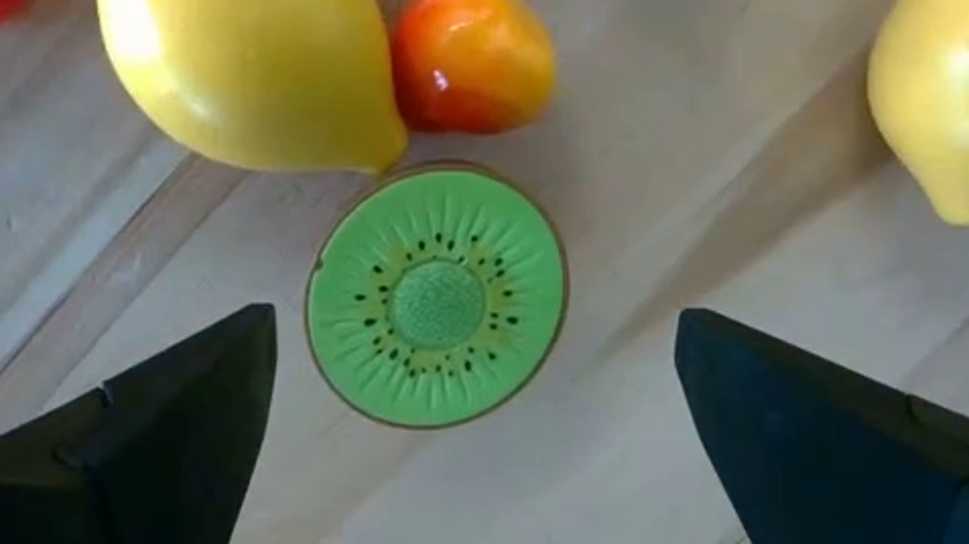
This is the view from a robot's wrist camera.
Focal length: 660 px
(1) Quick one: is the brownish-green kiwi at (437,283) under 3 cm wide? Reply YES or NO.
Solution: NO
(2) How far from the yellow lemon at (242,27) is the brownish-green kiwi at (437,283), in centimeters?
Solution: 5.5 cm
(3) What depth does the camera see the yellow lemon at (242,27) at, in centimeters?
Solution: 9.8 cm
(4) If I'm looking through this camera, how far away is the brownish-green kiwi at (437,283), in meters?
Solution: 0.120 m
